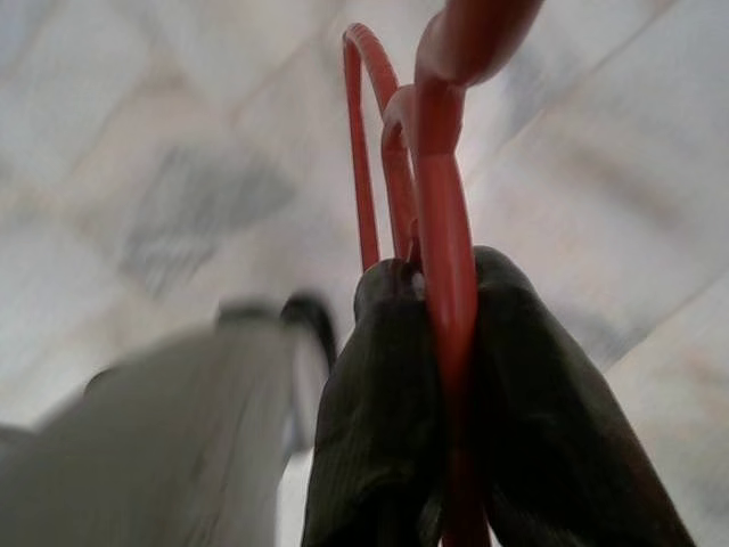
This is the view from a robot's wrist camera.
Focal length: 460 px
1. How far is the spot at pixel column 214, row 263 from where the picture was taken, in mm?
around 608 millimetres
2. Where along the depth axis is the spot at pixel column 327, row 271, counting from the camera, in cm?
around 60.8 centimetres
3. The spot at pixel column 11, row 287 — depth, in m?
around 0.611 metres
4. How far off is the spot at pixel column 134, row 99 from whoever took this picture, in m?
around 0.594 metres
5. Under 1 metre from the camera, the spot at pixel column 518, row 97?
yep
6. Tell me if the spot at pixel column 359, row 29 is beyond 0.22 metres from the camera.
nope
